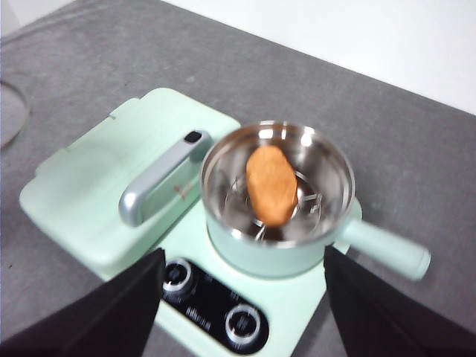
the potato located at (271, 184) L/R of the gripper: Right.
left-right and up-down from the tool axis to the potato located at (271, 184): 2.8 centimetres right; 5.7 centimetres down.
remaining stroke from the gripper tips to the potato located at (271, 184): 20.8 centimetres.
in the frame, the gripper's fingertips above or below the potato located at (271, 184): Below.
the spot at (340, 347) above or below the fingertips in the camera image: Below.
